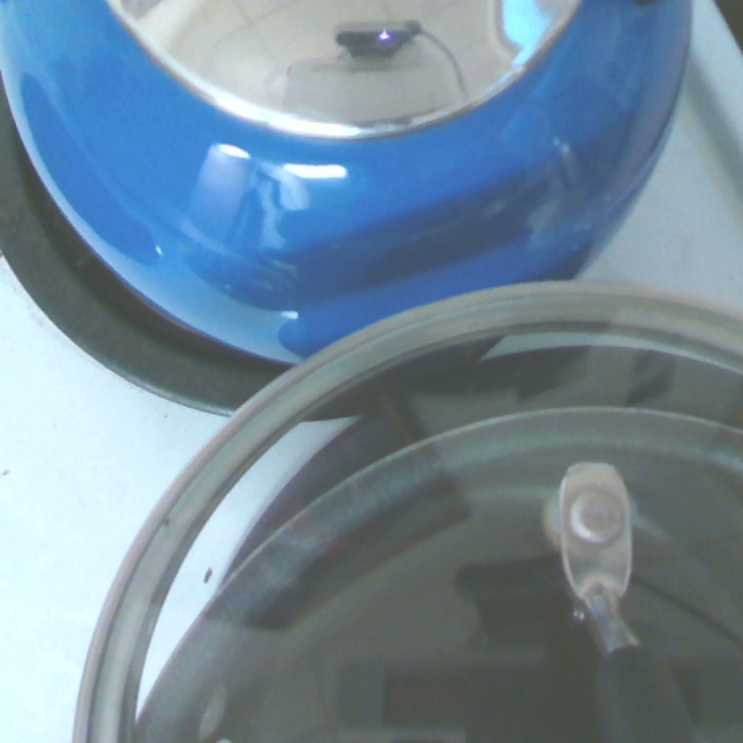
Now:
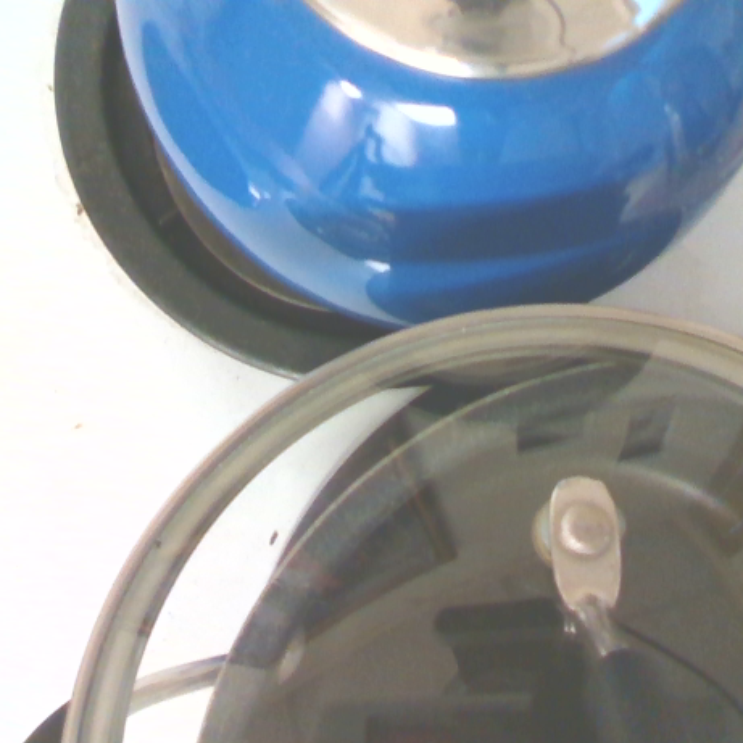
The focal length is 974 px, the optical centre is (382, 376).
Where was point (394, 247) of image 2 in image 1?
[300, 294]
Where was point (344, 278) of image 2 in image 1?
[256, 327]
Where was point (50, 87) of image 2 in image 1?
out of view
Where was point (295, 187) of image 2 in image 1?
[194, 244]
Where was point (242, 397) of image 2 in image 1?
[171, 435]
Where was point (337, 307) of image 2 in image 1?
[253, 351]
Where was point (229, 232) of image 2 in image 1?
[137, 284]
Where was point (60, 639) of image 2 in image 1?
[0, 688]
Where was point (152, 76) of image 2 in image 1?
[44, 135]
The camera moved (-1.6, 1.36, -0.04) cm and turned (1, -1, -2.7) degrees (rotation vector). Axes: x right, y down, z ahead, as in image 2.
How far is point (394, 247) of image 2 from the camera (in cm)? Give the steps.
Same point in image 1: (300, 294)
Lens distortion: small
Without the rotation = (300, 294) rotated by (-1, 1, 2.7) degrees = (321, 308)
Parallax in x = 321 − 394 = -73 px
Pixels from centre = 321 − 382 = -61 px
Depth = (focal length × move right − pixels from centre × move ahead) ÷ parallax = (974 × (-1.6) − (-61) × (-0.04)) ÷ (-73) = (-1558.4 − 2.44) ÷ (-73) = -1560.84 ÷ (-73) = 21.4 cm
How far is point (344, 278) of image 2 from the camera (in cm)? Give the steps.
Same point in image 1: (256, 327)
Lens distortion: small
Without the rotation = (256, 327) rotated by (-1, 1, 2.7) degrees = (275, 339)
Parallax in x = 275 − 344 = -69 px
Pixels from centre = 275 − 382 = -107 px
Depth = (focal length × move right − pixels from centre × move ahead) ÷ parallax = (974 × (-1.6) − (-107) × (-0.04)) ÷ (-69) = (-1558.4 − 4.28) ÷ (-69) = -1562.68 ÷ (-69) = 22.6 cm
